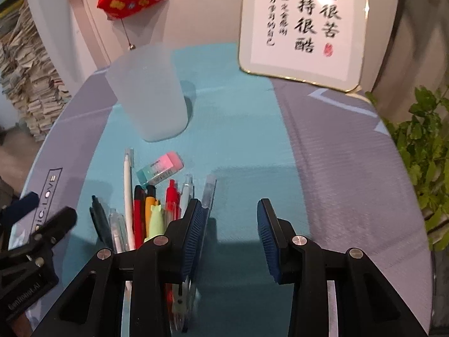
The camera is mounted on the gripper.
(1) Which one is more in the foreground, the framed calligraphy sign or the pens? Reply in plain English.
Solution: Depth-wise, of the framed calligraphy sign and the pens, the nearer is the pens.
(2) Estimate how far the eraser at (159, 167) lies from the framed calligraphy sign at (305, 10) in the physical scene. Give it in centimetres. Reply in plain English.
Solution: A straight line from the framed calligraphy sign to the eraser would be 28 centimetres long.
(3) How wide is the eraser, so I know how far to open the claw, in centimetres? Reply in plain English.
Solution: Edge to edge, the eraser spans 2 centimetres.
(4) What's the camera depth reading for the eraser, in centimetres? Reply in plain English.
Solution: The eraser lies at roughly 19 centimetres from the camera.
